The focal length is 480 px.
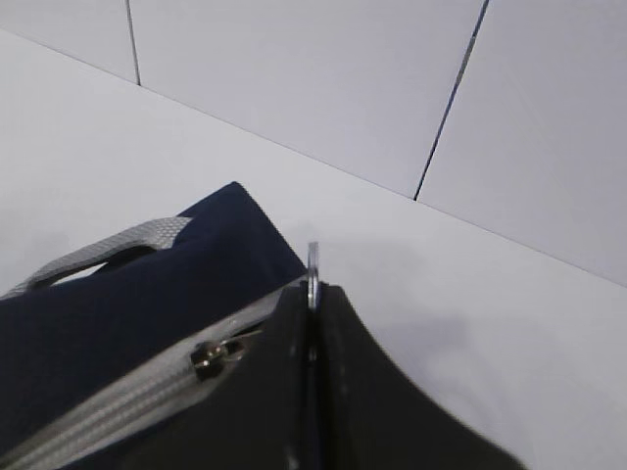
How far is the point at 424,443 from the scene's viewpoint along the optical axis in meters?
0.060

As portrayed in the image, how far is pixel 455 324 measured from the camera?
43.5 cm

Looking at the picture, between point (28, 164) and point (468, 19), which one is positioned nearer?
point (468, 19)

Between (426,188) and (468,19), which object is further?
(426,188)

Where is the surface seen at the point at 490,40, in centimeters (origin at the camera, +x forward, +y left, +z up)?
(40.3, -14.5, 14.7)

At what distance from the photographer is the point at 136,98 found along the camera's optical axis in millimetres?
645

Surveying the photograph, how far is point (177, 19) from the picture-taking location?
1.832 feet

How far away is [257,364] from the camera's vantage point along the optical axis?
81mm

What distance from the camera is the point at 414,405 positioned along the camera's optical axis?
0.070 meters

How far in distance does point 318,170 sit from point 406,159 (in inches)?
4.22

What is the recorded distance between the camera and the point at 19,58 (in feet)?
2.257

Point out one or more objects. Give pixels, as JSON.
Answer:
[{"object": "slider", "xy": [208, 359]}]

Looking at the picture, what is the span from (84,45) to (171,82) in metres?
0.152

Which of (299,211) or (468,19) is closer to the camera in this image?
(468,19)

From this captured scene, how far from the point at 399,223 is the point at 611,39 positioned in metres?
0.248

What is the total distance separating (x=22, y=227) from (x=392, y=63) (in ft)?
1.267

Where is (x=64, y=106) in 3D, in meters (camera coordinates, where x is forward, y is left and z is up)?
(0.616, 0.320, 0.141)

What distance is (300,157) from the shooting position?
1.915ft
